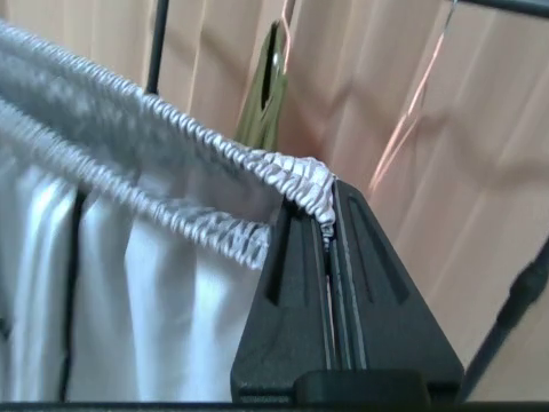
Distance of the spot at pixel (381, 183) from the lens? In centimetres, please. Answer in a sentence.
In camera coordinates, the spot at pixel (381, 183) has a depth of 65.5 centimetres.
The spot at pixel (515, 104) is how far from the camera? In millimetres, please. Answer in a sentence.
In this image, the depth of the spot at pixel (515, 104) is roughly 515 millimetres.
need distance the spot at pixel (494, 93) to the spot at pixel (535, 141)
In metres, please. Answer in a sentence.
The spot at pixel (535, 141) lies at a distance from the spot at pixel (494, 93) of about 0.094 metres.
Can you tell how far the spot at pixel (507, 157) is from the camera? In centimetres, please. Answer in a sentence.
The camera sees the spot at pixel (507, 157) at a depth of 54.6 centimetres.
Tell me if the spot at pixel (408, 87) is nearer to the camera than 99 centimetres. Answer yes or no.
yes
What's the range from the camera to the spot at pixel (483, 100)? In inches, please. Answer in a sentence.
Relative to the camera, the spot at pixel (483, 100) sits at a depth of 20.9 inches.
